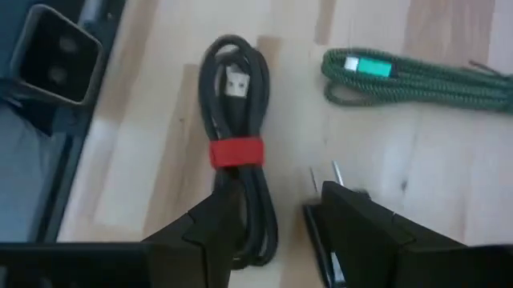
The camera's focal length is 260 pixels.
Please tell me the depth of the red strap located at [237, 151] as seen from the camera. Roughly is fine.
Looks like 13 centimeters.
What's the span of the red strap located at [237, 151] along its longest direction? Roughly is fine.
Around 3 centimeters, longest side.
